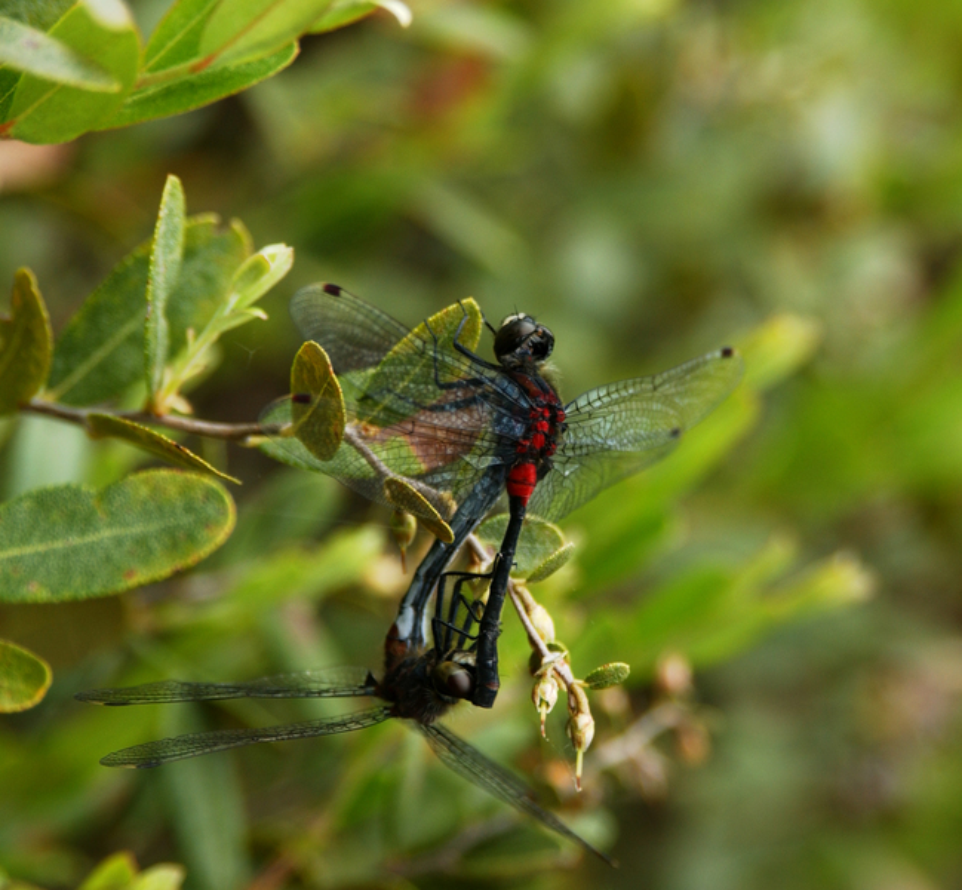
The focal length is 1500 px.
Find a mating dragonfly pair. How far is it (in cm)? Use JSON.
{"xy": [454, 481], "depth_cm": 13.6}
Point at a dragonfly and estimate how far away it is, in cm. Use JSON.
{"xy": [397, 694], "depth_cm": 13.9}
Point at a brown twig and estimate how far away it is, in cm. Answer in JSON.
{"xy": [157, 420], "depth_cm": 13.3}
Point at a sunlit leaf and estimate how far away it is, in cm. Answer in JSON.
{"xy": [163, 279], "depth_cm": 12.7}
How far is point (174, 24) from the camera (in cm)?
12.3
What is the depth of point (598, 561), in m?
0.182
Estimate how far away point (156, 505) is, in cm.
13.3
